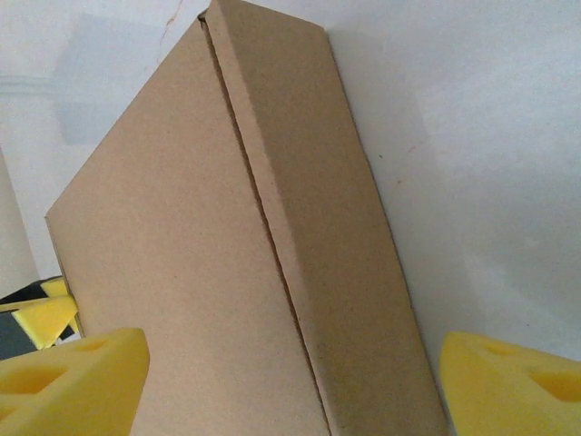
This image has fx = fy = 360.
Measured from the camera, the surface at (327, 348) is 10.1 centimetres away.
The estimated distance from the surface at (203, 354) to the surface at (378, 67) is 12.9 centimetres.
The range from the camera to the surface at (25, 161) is 54.7 centimetres.
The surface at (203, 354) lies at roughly 14.7 centimetres from the camera.
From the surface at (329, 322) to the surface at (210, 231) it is 5.1 centimetres.
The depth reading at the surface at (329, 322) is 10.3 centimetres.
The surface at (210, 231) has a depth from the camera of 12.3 centimetres.
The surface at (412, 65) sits 11.4 centimetres from the camera.
